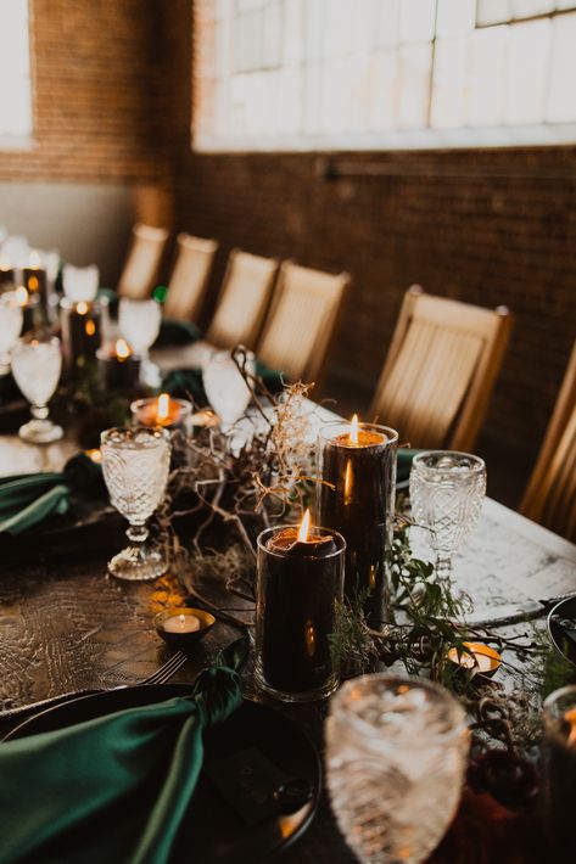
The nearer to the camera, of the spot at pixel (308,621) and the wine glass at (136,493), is the spot at pixel (308,621).
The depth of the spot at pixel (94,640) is 1.4 meters.
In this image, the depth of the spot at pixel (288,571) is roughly 1.3 meters.
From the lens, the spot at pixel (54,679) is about 1.4 meters away.
